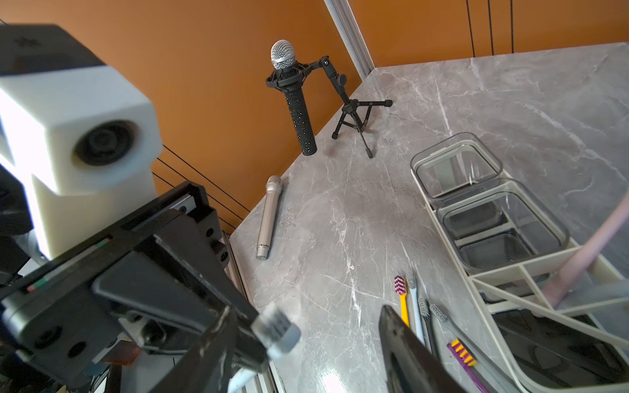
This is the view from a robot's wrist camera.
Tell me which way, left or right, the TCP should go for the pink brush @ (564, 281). For the pink brush @ (564, 281), it's right.
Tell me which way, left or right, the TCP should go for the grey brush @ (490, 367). For the grey brush @ (490, 367), it's right.
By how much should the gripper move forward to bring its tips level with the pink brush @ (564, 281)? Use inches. About 2 inches, forward only.
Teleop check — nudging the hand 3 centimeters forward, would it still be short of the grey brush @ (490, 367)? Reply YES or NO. YES
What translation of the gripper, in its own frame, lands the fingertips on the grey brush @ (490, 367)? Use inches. Go 7 inches right, 6 inches down and 3 inches forward.
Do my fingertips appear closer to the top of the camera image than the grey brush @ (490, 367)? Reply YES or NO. YES.
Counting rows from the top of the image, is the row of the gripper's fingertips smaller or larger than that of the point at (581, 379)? The row number is smaller for the gripper's fingertips.
